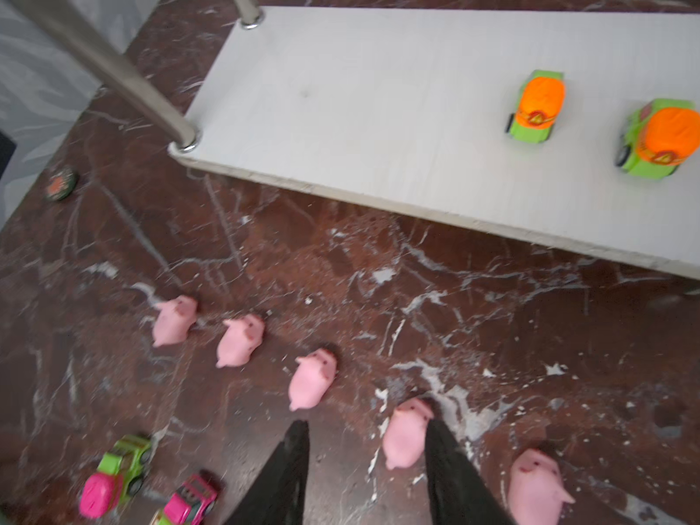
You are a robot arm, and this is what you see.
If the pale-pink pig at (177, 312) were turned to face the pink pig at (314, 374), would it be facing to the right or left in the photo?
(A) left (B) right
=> B
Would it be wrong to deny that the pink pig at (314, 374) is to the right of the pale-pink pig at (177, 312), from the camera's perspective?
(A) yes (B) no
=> A
